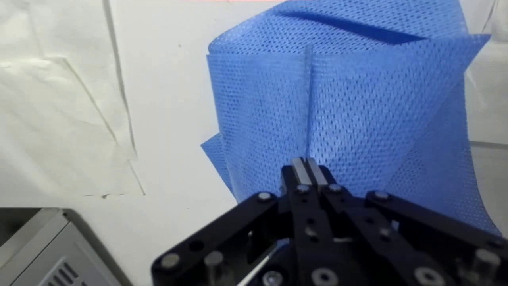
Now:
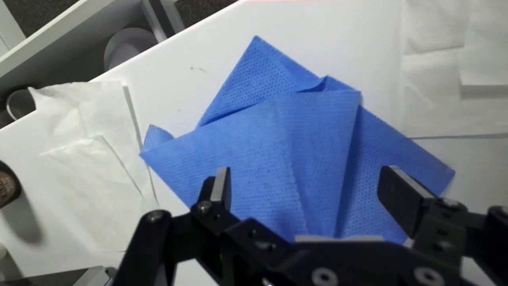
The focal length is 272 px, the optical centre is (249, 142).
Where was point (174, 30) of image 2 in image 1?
out of view
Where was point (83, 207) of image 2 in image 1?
[34, 142]
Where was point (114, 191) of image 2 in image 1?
[78, 130]
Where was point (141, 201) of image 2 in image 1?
[114, 147]
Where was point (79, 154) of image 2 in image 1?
[30, 77]
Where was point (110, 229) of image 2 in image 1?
[70, 171]
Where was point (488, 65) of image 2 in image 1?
out of view
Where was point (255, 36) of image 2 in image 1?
out of view
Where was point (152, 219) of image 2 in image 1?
on the gripper
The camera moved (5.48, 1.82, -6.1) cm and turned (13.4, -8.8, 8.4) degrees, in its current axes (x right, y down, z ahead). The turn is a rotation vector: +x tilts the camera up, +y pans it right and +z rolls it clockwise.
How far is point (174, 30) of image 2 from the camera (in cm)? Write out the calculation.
Same point in image 1: out of view, so can't triangulate
Estimated depth ~ 46.9 cm
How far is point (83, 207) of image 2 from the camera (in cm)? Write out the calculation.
Same point in image 1: (34, 142)
Lens distortion: small
Corrected for the turn = (34, 142) rotated by (-13.4, 8.8, -8.4) degrees = (95, 230)
Parallax in y = 230 - 207 = 23 px
Pixels from centre = 230 - 142 = 88 px
Depth = (focal length * move down - pixels from centre * move ahead) / parallax = (272 * 1.82 - 88 * (-6.1)) / 23 = (495.04 - (-536.8)) / 23 = 1031.84 / 23 = 44.9 cm
